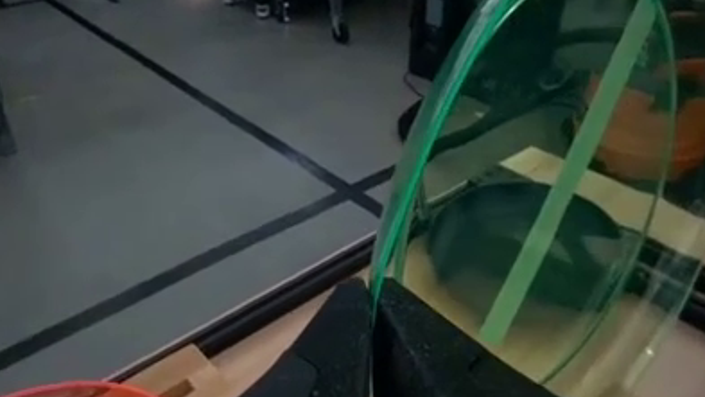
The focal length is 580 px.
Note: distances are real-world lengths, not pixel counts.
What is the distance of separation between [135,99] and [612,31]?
3090 mm

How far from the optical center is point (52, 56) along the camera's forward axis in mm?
3487

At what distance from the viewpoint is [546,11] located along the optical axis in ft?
0.428

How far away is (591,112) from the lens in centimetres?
14.6

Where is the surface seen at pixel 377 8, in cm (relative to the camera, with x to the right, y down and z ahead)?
(18.3, -143.2, 442.7)

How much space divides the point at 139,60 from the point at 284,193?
181.4 cm

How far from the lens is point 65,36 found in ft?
12.545

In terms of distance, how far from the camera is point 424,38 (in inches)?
135.20

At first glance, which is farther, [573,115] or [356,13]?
[356,13]

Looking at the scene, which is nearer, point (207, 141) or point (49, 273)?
point (49, 273)

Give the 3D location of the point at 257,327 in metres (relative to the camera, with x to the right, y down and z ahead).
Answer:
(-0.092, 0.124, 0.550)

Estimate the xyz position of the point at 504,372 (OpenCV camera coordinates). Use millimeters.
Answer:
(18, 21, 70)

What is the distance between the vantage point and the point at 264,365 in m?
0.516

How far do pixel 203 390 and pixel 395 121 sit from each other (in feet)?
8.602

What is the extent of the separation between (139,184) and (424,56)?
1884 millimetres

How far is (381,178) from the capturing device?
2406 millimetres

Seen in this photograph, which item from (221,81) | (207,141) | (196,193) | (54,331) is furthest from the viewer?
(221,81)

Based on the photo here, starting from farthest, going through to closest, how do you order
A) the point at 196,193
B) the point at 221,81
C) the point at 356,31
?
the point at 356,31, the point at 221,81, the point at 196,193

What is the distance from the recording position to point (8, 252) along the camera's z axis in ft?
6.204

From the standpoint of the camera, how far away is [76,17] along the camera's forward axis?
4240 millimetres

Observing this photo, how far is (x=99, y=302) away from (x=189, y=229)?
1.409 feet

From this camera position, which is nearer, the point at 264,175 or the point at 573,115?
the point at 573,115

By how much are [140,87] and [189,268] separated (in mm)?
1608
